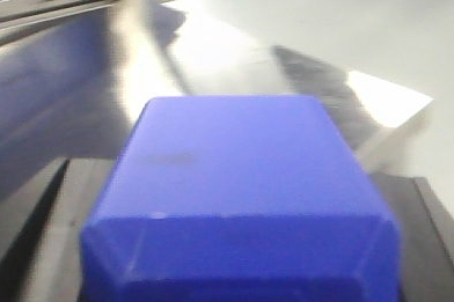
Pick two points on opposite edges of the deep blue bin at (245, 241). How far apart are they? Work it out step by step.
Actual span ≈ 4.1 cm
Endpoints: (81, 241), (398, 241)
Apparent span = 398 - 81 = 317 px
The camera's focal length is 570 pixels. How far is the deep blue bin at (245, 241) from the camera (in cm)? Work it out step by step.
Depth = focal length × actual span / apparent span = 570 × 4.1 / 317 = 7.4 cm
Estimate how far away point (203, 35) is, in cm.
72.6
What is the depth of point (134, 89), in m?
0.649
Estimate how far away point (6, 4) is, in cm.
90.1
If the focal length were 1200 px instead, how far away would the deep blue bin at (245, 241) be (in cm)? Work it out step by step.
Depth = focal length × actual span / apparent span = 1200 × 4.1 / 317 = 15.5 cm
